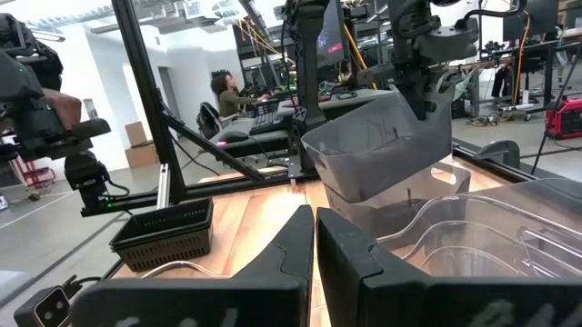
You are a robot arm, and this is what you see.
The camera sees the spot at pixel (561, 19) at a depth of 307 centimeters.
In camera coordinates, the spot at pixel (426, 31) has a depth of 40 centimeters.
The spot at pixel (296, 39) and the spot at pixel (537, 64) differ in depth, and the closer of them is the spot at pixel (296, 39).
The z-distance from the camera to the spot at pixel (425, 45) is 41 centimeters.
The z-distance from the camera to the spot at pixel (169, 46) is 459 centimeters.
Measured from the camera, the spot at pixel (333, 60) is 109 centimeters away.
